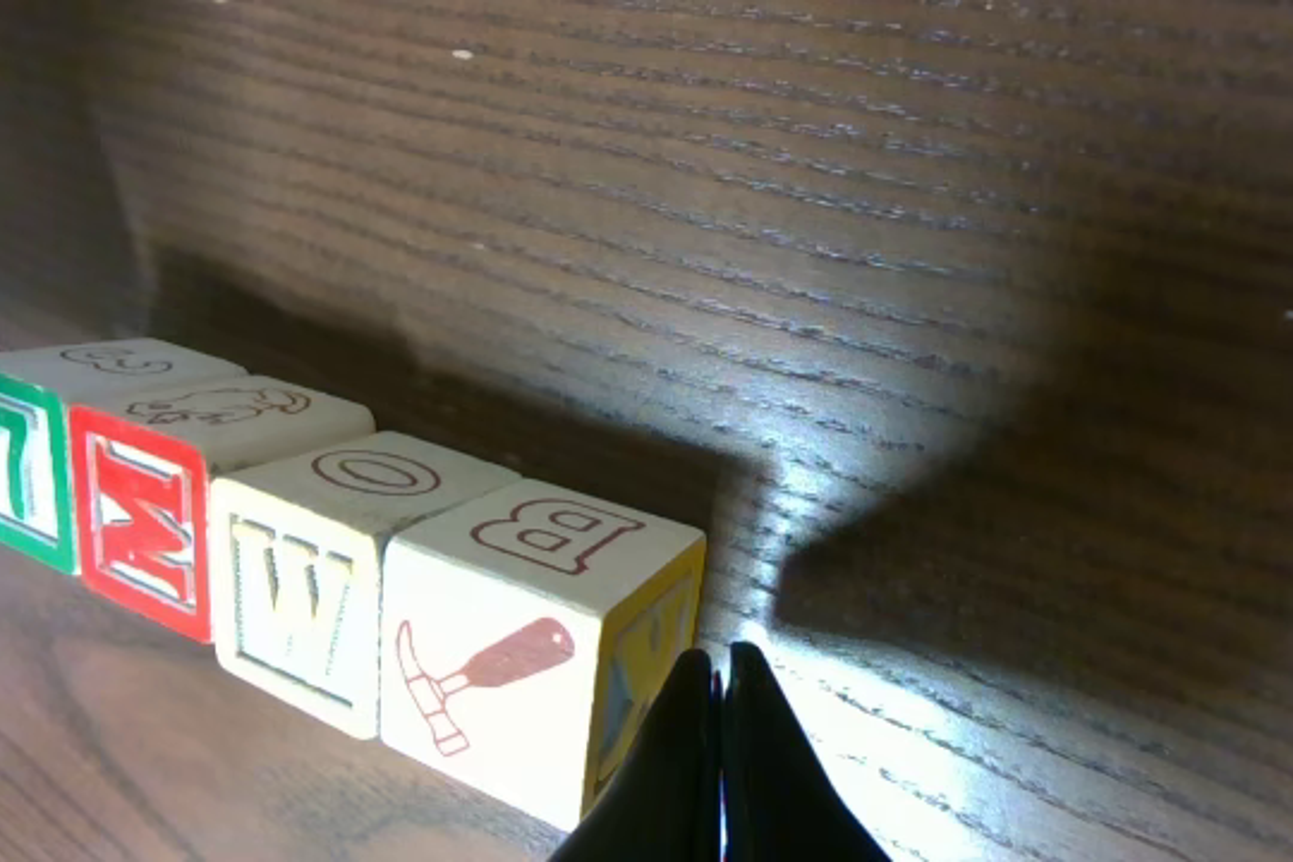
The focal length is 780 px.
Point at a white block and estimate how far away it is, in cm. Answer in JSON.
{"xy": [307, 513], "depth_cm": 9.2}
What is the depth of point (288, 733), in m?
0.156
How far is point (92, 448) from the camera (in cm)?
10.5
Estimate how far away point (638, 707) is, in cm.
9.3
